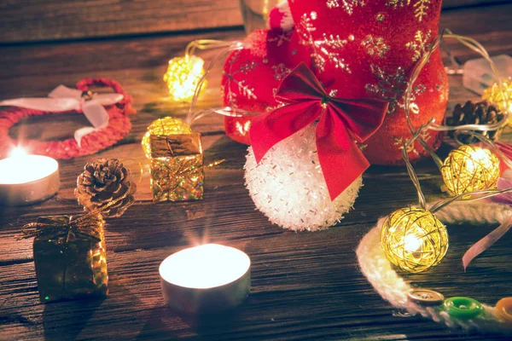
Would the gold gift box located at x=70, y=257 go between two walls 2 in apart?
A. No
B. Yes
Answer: B.
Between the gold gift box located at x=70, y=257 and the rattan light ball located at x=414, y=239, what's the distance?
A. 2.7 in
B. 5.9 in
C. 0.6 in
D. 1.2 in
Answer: B.
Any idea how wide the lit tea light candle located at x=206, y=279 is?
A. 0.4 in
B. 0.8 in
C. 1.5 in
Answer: C.
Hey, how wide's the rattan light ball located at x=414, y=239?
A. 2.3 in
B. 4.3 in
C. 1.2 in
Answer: C.
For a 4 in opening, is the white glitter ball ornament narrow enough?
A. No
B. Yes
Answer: B.
